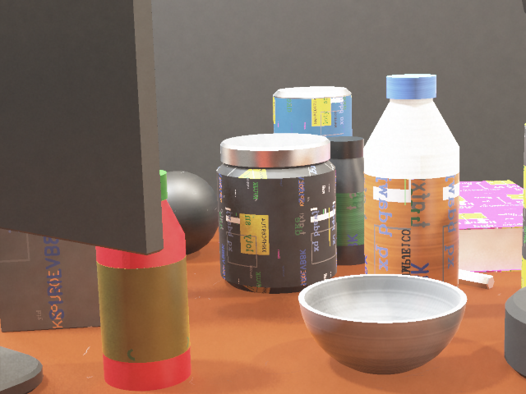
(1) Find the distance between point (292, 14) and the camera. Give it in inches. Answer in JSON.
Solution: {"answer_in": 45.7}
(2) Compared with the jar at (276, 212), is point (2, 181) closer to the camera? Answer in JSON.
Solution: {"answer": true}
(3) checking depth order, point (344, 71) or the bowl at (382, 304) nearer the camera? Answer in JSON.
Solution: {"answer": "bowl at (382, 304)"}
